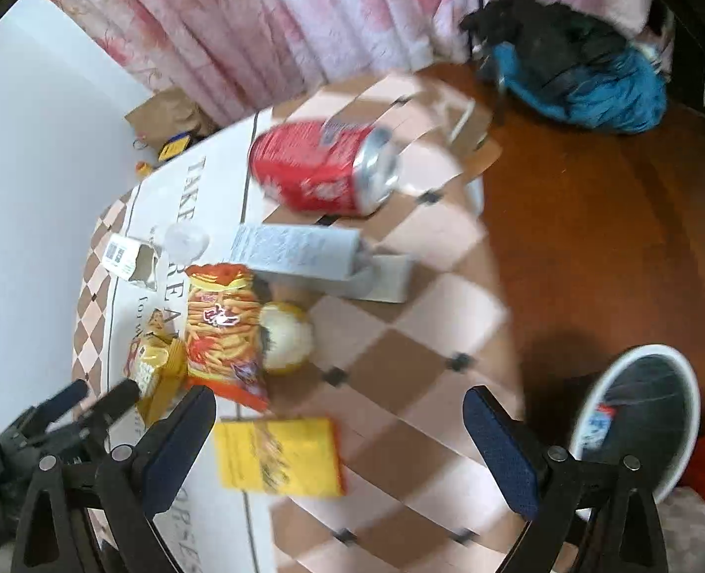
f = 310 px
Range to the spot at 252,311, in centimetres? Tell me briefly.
Roughly 19.6 centimeters.
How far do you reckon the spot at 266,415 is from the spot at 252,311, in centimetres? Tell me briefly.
Somewhere around 7.9 centimeters.
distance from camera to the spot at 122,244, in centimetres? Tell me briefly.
Close to 27.9 centimeters.
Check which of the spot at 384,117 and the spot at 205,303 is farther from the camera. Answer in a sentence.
My answer is the spot at 384,117.
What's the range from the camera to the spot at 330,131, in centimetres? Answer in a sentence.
I'd say 19.3 centimeters.
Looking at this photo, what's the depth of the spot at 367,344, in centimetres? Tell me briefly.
Looks like 19.9 centimeters.
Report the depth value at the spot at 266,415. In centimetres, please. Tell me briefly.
20.5 centimeters from the camera.
